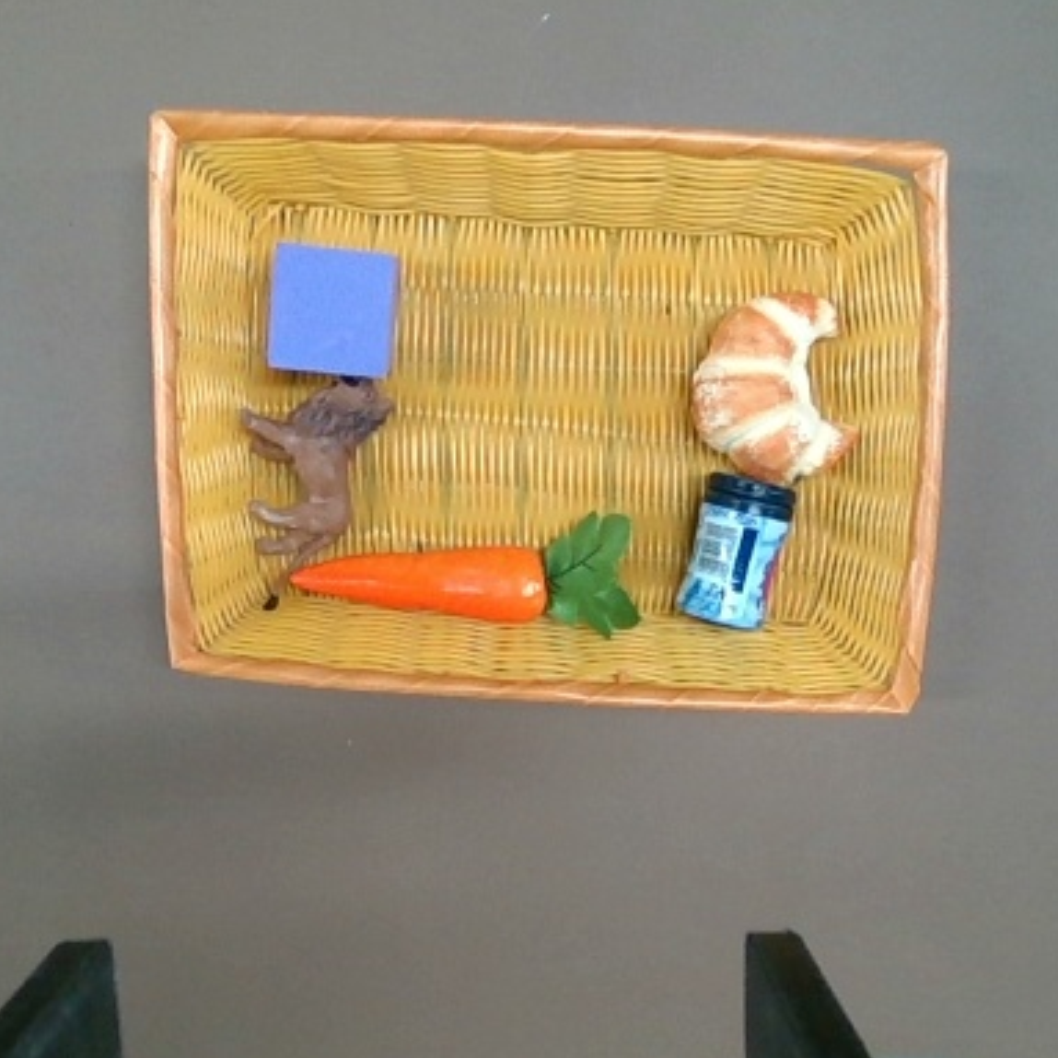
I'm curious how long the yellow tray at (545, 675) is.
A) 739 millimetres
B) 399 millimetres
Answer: B
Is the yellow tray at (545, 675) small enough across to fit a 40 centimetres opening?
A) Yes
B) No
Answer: A
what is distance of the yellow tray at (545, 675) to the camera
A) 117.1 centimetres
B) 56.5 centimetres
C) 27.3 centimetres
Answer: B
